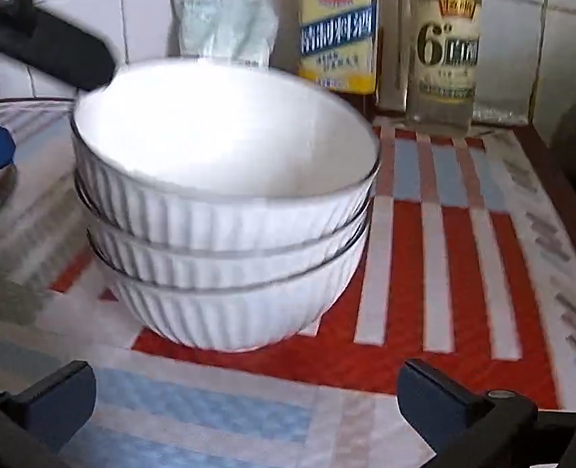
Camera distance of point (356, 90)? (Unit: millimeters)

Looks like 438 mm.

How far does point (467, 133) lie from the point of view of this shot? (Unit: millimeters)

Estimated at 448 mm.

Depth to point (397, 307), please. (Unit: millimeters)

243 mm from the camera.

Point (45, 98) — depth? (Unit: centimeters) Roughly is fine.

57 cm or so.

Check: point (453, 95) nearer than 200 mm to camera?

no

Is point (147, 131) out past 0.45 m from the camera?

no

